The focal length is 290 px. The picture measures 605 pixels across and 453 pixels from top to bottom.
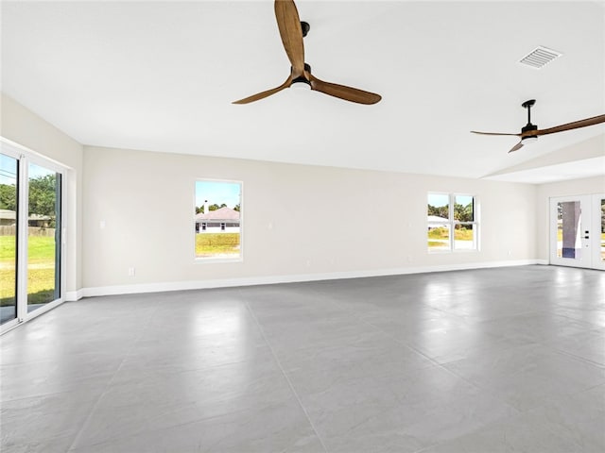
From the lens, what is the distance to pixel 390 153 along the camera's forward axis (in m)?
6.10

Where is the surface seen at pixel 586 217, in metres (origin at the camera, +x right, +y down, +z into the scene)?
(7.65, -0.24, 7.93)

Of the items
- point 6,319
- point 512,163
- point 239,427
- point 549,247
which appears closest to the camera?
point 239,427

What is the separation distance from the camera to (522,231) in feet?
28.9

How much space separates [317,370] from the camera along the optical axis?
2408mm

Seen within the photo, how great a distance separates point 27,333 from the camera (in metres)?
3.23

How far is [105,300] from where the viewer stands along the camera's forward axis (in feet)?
15.2

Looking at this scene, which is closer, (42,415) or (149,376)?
(42,415)

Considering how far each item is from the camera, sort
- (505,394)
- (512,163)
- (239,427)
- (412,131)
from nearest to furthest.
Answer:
(239,427), (505,394), (412,131), (512,163)

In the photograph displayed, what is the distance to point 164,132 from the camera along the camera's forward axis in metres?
4.61

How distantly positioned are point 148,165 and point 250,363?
167 inches

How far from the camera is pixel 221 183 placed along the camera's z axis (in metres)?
5.89

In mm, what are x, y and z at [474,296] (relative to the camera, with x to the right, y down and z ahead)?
(2852, 1170, 4895)

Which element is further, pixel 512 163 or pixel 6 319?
pixel 512 163

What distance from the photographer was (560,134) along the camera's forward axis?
577cm

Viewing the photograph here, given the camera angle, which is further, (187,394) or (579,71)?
(579,71)

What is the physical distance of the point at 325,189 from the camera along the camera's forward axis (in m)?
6.56

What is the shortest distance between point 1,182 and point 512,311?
21.1 ft

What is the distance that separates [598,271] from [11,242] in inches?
459

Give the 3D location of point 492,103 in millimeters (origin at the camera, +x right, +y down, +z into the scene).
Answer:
(2898, -1877, 4480)

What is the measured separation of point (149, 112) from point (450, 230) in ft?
24.6

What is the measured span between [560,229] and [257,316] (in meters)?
9.44

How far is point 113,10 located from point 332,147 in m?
3.91
